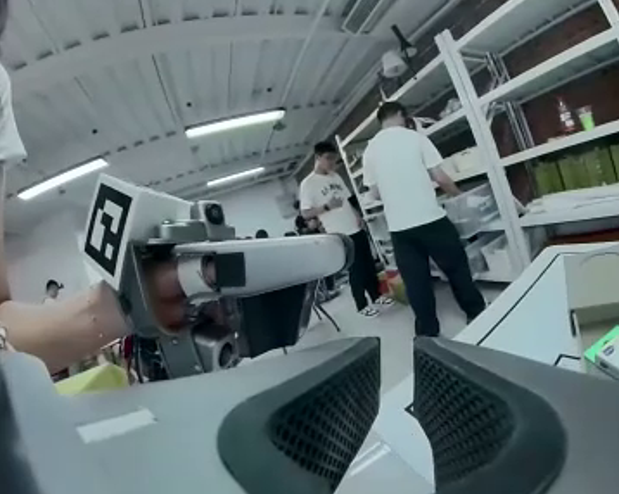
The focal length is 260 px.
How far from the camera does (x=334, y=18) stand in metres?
1.99

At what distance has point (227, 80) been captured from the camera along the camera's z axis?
8.973 feet

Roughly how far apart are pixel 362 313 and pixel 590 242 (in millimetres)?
2128

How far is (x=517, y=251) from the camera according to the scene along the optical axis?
1373 millimetres

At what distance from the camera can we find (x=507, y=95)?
1136 millimetres

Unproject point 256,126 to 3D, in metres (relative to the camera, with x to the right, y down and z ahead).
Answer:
(-0.958, -1.950, 4.227)

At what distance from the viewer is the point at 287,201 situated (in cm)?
598.7

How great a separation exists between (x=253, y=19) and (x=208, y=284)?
2.56 m

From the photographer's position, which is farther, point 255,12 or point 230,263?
point 255,12

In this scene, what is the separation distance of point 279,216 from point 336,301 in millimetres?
3241

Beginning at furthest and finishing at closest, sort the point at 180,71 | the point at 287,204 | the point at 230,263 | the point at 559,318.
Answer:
the point at 287,204
the point at 180,71
the point at 559,318
the point at 230,263

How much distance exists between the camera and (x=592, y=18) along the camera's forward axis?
0.61 m

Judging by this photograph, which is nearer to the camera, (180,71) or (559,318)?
(559,318)

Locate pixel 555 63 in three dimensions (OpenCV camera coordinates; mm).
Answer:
(1163, -921, 706)

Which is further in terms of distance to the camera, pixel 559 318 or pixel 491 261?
pixel 491 261

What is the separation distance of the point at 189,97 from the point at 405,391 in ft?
11.60

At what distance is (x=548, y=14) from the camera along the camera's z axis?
786 mm

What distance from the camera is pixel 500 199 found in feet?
4.44

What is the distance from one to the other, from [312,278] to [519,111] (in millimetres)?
2281

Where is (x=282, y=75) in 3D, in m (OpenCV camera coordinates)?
(-0.448, -2.085, 2.925)

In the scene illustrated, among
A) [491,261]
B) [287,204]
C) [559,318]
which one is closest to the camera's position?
[559,318]

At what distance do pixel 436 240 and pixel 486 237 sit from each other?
0.75m

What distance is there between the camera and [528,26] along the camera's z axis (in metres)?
0.95
